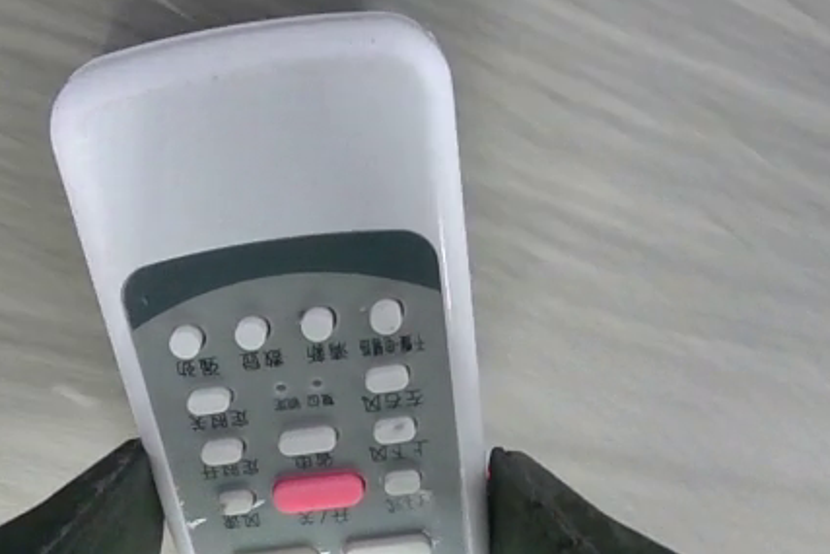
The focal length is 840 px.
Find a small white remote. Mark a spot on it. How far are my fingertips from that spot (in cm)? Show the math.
Where the fingertips would meet: at (318, 462), depth: about 14.9 cm
Small white remote: at (253, 140), depth: about 10.8 cm
Forward = object depth - fingertip depth = 10.8 - 14.9 = -4.1 cm
Right of the fingertips: about -0.7 cm
Down from the fingertips: about -4.6 cm
Total distance = sqrt(forward^2 + right^2 + down^2) = sqrt((-4.1)^2 + (-0.7)^2 + (-4.6)^2) = 6.2 cm
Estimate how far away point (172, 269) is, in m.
0.115
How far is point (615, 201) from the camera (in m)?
0.153
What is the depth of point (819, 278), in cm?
17.1
